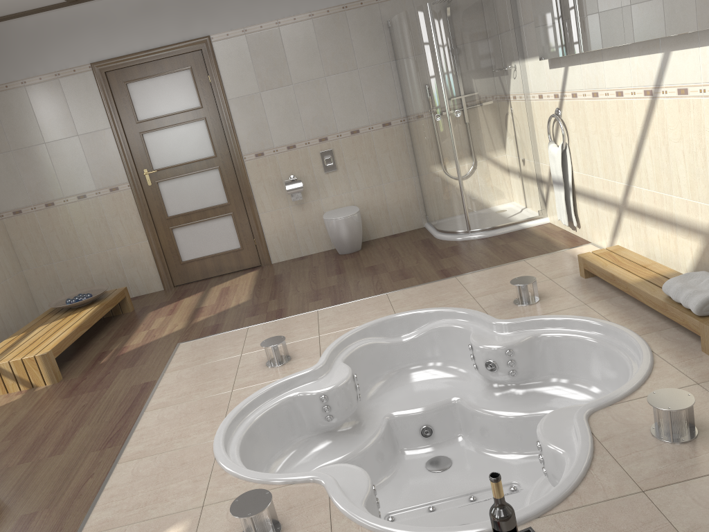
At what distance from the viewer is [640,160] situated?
3.45 meters

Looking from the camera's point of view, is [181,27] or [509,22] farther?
[181,27]

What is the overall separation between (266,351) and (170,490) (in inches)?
46.0

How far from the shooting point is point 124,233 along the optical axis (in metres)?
5.77

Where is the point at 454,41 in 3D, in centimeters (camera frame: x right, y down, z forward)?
(77, -173, 474)

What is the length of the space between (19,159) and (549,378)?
16.0ft

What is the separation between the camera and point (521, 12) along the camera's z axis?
465 centimetres

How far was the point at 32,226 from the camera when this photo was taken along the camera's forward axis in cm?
568

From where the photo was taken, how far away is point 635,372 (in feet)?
8.84

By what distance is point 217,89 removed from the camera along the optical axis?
5499 millimetres

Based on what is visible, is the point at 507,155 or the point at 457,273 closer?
the point at 457,273

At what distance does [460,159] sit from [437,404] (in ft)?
7.45

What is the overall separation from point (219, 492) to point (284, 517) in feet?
1.22

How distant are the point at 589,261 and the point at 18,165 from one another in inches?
193

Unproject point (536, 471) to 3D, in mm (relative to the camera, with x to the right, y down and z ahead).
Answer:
(930, 1046, 3129)

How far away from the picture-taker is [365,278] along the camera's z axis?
480 centimetres

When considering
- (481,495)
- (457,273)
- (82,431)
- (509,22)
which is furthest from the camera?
(509,22)

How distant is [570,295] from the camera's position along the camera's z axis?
3.55m

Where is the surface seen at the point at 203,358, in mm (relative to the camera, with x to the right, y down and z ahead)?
(-961, 590, 3919)

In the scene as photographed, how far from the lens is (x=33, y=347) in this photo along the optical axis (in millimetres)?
4246

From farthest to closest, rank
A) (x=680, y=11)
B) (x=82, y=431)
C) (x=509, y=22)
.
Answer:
(x=509, y=22)
(x=82, y=431)
(x=680, y=11)

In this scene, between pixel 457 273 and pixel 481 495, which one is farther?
pixel 457 273

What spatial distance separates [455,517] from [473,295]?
1.42 meters
